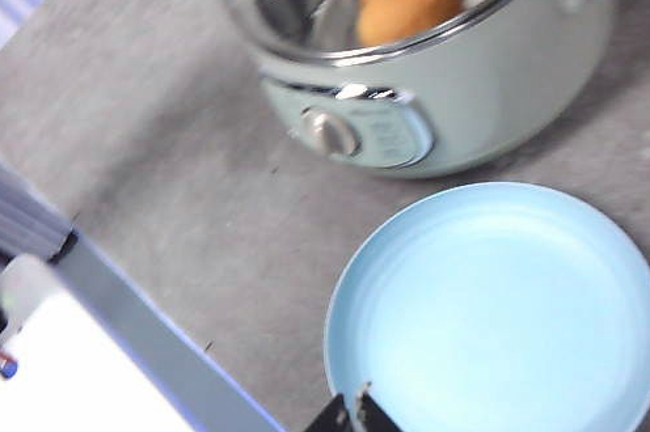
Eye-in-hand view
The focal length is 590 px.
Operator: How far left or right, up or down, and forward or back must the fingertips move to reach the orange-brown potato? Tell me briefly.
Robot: It needs 2.8cm to the right, 10.5cm up and 29.8cm forward.
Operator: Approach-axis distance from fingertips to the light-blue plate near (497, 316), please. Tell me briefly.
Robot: Roughly 23.2cm ahead of the tips.
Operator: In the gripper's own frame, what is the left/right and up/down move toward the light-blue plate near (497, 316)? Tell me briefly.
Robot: Move 9.3cm to the right and 7.7cm down.
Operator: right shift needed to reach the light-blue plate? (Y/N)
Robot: Y.
